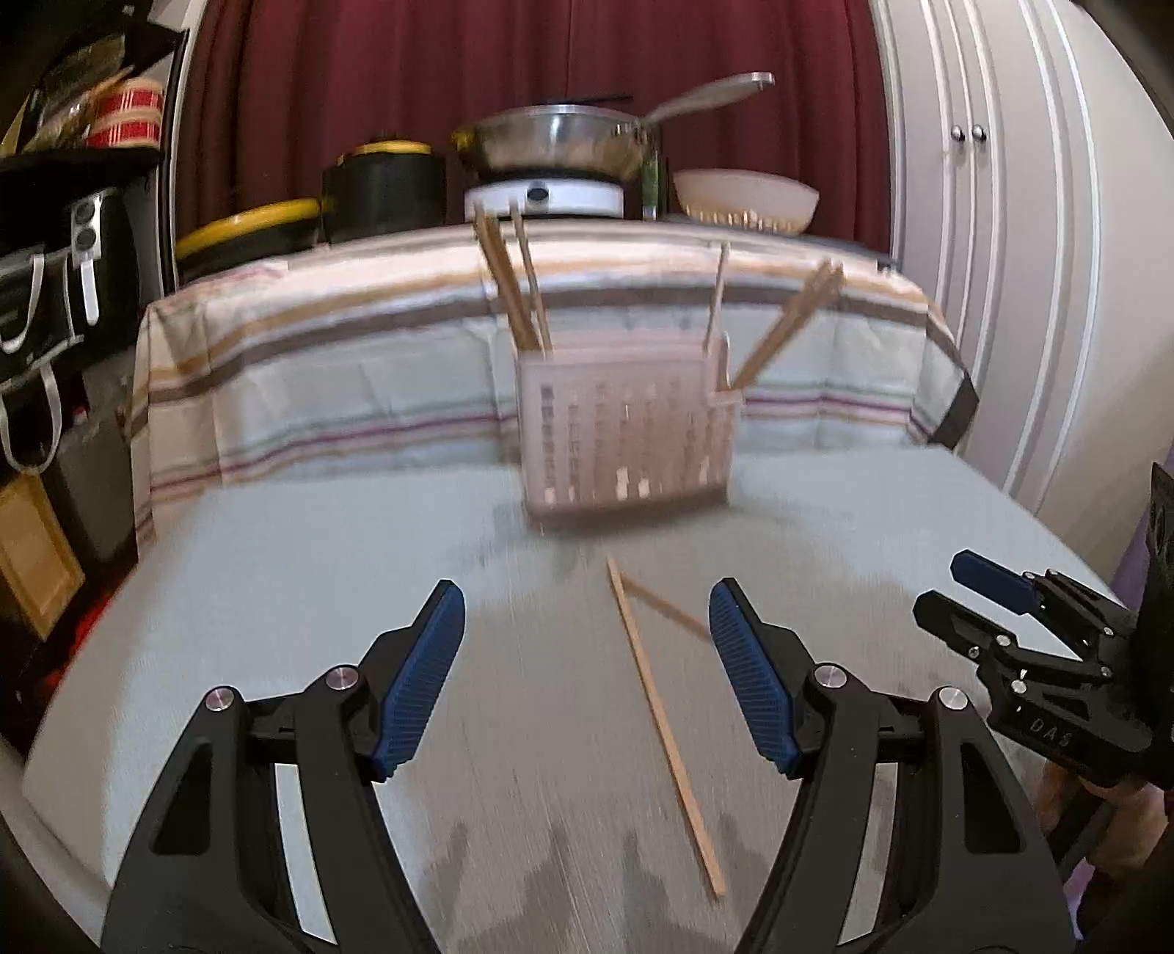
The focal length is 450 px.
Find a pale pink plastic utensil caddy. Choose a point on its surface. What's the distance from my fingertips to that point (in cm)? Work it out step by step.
Where the fingertips would meet: pixel (586, 591), depth ≈ 13.1 cm
Pale pink plastic utensil caddy: pixel (625, 415), depth ≈ 33.2 cm
Ahead = object depth - fingertip depth = 33.2 - 13.1 = 20.1 cm
Right of the fingertips ≈ 2.9 cm
Down from the fingertips ≈ -7.8 cm
Total distance = sqrt(ahead^2 + right^2 + down^2) = sqrt(20.1^2 + 2.9^2 + (-7.8)^2) = 21.8 cm
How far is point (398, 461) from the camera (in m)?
0.551
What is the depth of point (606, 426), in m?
0.333
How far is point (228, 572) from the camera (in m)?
0.295
